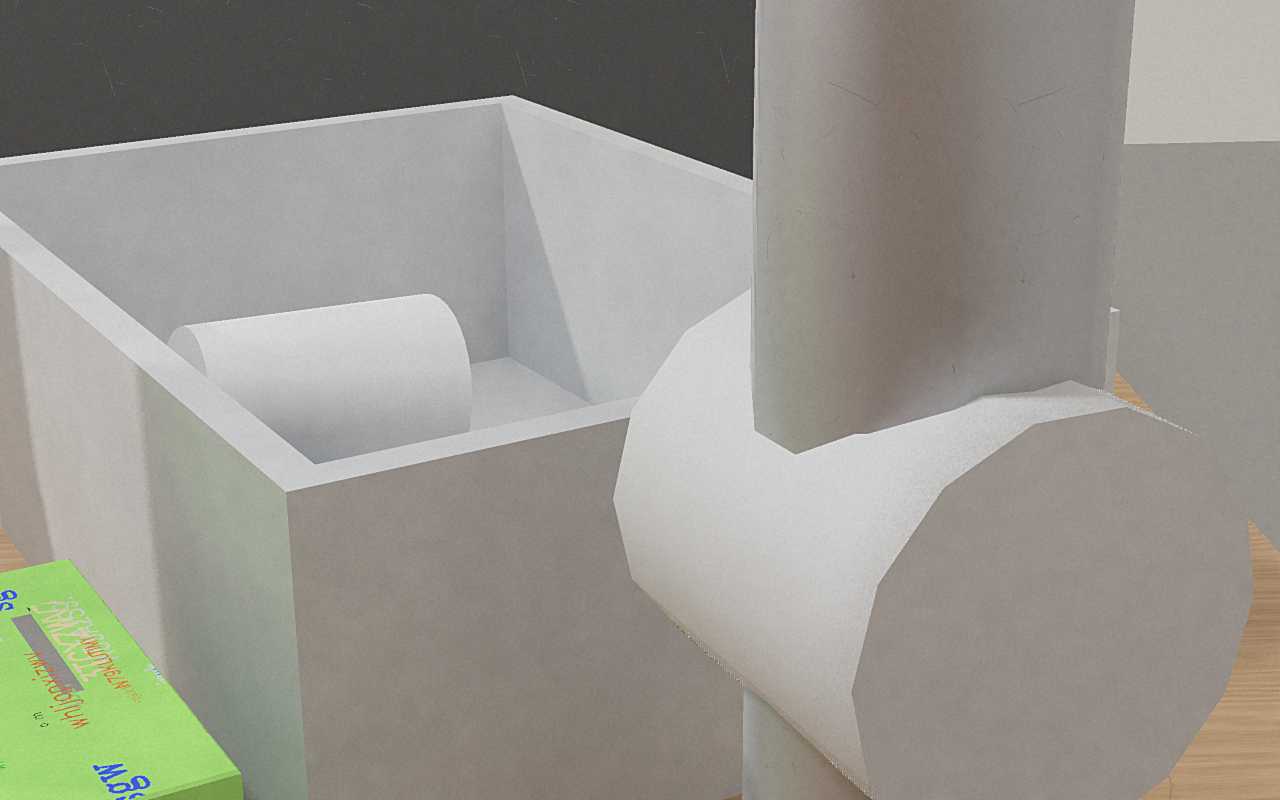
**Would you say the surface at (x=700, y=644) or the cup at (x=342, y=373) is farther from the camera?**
cup at (x=342, y=373)

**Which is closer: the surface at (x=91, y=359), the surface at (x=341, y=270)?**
surface at (x=91, y=359)

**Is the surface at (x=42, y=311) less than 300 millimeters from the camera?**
No.

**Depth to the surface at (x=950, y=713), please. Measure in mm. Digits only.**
369

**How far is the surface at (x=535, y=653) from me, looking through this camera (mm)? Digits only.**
515

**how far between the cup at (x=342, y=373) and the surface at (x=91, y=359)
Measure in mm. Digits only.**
82

